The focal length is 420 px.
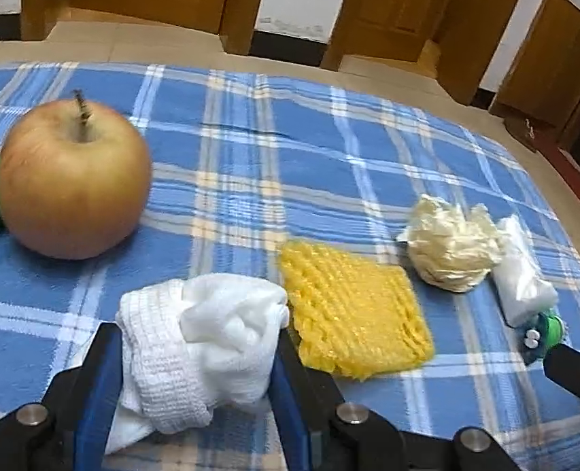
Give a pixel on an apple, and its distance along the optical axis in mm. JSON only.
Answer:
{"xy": [74, 180], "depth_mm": 135}

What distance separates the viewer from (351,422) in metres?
0.077

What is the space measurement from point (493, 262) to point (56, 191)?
20.2 centimetres

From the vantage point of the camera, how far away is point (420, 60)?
8.275ft

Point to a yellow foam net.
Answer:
(352, 312)

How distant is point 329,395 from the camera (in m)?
0.088

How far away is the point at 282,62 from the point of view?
1766 millimetres

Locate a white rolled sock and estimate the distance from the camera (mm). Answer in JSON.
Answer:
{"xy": [196, 349], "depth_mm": 106}

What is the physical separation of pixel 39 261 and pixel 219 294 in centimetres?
10.4

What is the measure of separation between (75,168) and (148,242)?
6.1 cm

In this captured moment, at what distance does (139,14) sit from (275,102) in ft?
6.031

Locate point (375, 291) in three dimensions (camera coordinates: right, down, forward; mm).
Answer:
(41, 26, 192)

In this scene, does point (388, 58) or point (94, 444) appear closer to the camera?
point (94, 444)

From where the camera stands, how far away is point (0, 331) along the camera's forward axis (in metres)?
0.133

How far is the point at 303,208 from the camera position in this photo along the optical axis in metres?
0.239

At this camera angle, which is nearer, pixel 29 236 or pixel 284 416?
pixel 284 416

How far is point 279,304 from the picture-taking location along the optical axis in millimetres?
115

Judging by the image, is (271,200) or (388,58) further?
(388,58)

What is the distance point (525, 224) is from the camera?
31.7cm

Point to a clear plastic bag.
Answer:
(519, 274)

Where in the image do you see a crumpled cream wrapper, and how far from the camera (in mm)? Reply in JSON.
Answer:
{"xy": [451, 247], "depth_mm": 205}

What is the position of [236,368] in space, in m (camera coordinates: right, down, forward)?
(-0.013, 0.034, 0.101)
